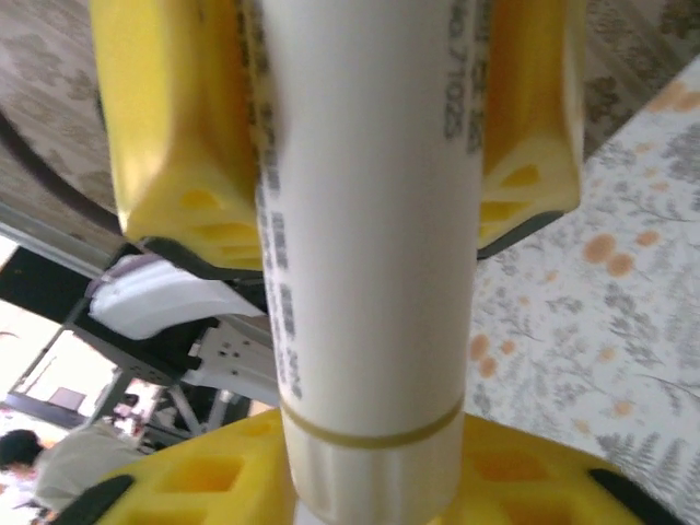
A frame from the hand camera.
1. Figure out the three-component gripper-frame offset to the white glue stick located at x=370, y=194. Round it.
right 0 centimeters; up 6 centimeters; back 3 centimeters
